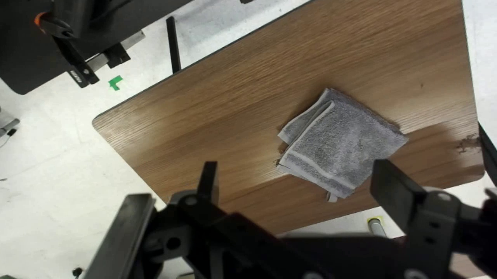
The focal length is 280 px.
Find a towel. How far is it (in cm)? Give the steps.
Position in the image: (340, 136)
Edges: (300, 177), (370, 110)
Size in the image = √((370 - 300)² + (177 - 110)²) = 97 px
Physical size ≈ 18.5 cm
Distance from the camera = focal length · physical size / size in the image = 280 · 18.5 / 97 = 53.4 cm
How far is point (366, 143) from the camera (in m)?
0.516
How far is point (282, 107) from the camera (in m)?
0.506
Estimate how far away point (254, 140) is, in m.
0.553
